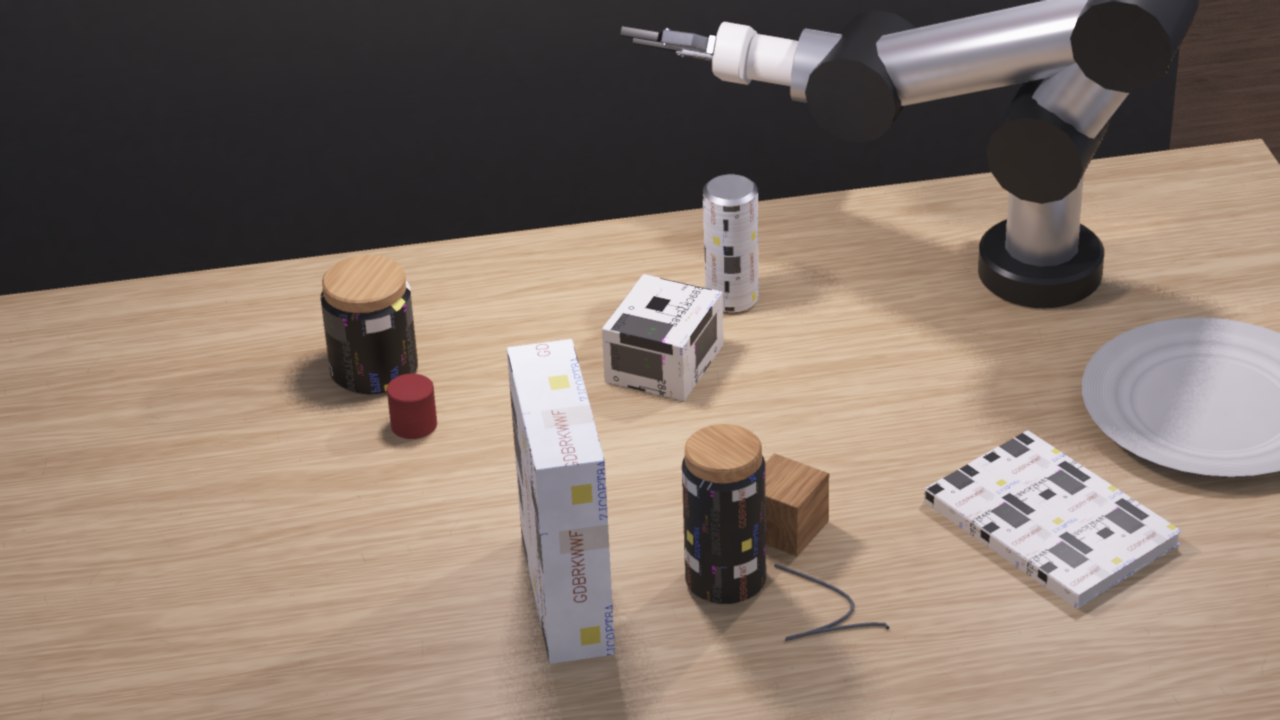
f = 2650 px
Estimate the distance that separates the box at (663, 337) and the spot at pixel (1264, 398). (Unit: meters)
Approx. 0.56 metres.

How far is the cylinder at (412, 406) away from the plate at (1191, 395)? (Unit: meters)
Approx. 0.73 metres.

How far away from the viewer does the plate at (1191, 395) sit? (Unit: meters)
Approx. 2.48 metres.

